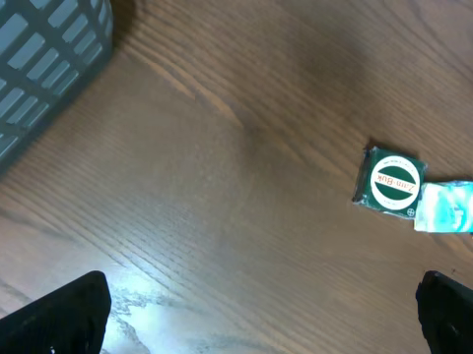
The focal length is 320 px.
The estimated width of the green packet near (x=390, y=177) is 6.5 centimetres.
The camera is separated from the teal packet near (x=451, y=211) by 33.2 centimetres.
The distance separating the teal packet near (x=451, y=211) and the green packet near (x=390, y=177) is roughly 7.5 centimetres.
